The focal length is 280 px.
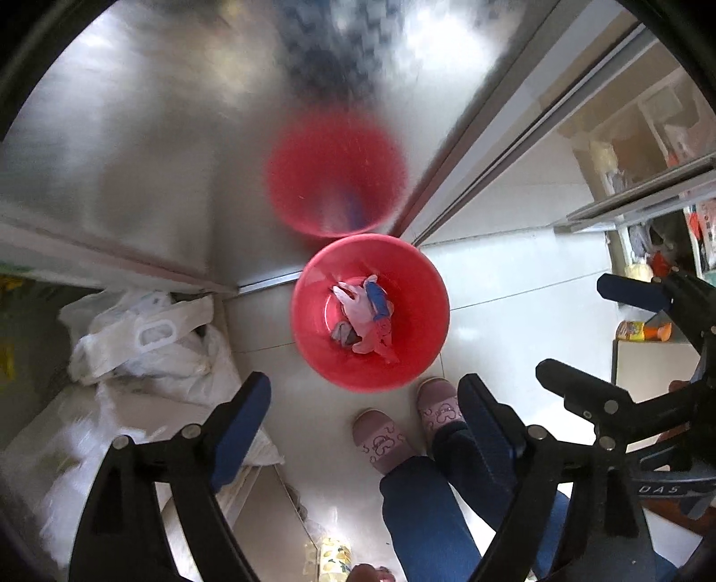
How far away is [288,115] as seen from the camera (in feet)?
0.371

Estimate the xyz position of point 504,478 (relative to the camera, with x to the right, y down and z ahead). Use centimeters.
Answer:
(4.6, 5.7, 6.4)

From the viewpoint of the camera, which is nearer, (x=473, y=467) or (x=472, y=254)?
(x=473, y=467)

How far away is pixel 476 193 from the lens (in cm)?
29.1

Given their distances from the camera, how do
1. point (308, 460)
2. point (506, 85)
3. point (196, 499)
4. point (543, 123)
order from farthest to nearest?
1. point (308, 460)
2. point (543, 123)
3. point (506, 85)
4. point (196, 499)

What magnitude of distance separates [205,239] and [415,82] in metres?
0.233

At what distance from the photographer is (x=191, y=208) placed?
0.170 metres

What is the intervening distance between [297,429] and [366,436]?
16.7cm

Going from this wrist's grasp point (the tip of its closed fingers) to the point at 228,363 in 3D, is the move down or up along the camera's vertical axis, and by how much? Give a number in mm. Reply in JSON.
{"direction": "down", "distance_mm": 86}

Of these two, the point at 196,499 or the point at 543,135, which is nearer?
the point at 196,499

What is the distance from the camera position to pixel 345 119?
0.421 feet

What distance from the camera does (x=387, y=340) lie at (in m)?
0.508

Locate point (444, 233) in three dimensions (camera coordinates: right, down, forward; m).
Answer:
(0.180, -0.143, 0.559)

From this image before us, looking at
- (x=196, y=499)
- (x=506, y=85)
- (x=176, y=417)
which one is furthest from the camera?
(x=176, y=417)

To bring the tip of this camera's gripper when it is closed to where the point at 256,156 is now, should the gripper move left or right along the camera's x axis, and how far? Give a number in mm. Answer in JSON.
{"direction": "left", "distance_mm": 64}

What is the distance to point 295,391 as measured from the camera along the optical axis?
589 mm

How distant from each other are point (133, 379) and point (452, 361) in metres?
0.667

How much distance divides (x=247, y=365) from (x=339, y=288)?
0.946ft

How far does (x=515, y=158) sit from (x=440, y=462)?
0.560 metres

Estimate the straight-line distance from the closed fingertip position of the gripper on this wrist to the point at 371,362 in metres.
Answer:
0.358

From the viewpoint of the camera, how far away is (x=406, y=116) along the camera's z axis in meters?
0.135

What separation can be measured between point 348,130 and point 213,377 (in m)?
0.453

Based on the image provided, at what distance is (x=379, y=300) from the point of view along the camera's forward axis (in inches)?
20.91

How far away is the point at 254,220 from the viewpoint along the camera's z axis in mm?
239

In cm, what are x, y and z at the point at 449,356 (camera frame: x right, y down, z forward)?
(21.8, 13.9, 63.8)

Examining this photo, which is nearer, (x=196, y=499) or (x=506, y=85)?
(x=196, y=499)

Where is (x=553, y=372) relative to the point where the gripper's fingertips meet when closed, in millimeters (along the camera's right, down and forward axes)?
(90, -1, -30)
